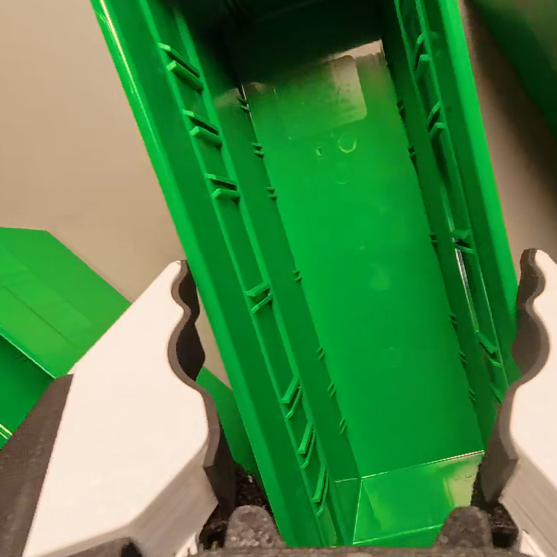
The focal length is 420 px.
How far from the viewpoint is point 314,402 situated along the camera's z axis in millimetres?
186

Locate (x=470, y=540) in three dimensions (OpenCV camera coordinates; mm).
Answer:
(26, 36, 51)

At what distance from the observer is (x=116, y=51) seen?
0.422ft

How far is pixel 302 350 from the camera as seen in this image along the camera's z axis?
0.187 meters

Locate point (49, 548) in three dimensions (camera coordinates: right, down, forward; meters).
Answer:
(-0.030, 0.037, 0.063)

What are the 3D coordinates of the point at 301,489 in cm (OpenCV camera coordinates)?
(1.1, 8.0, 15.7)

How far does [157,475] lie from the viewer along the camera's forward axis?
7.0 cm

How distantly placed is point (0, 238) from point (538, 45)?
0.938 ft

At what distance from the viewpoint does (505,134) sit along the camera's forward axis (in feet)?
0.743

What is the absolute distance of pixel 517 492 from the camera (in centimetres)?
6.1

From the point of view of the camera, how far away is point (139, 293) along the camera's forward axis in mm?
298

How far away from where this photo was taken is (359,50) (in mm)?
194

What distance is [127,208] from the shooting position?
0.291 m
